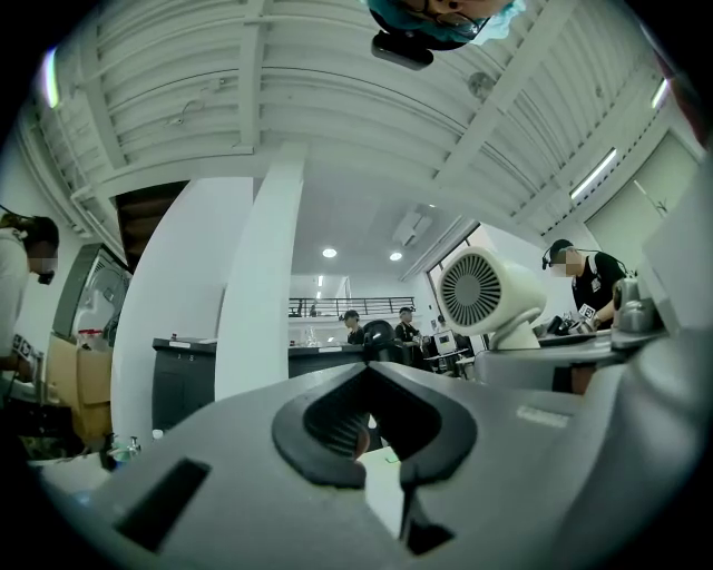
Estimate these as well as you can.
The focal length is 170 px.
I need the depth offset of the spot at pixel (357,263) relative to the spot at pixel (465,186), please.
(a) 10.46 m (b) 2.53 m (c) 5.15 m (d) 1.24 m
(c)
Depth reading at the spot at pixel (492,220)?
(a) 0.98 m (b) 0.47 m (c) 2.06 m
(c)
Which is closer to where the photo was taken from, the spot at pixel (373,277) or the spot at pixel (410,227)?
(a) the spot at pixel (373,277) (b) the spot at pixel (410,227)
(b)
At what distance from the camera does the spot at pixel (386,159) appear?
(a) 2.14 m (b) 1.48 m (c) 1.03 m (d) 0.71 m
(b)
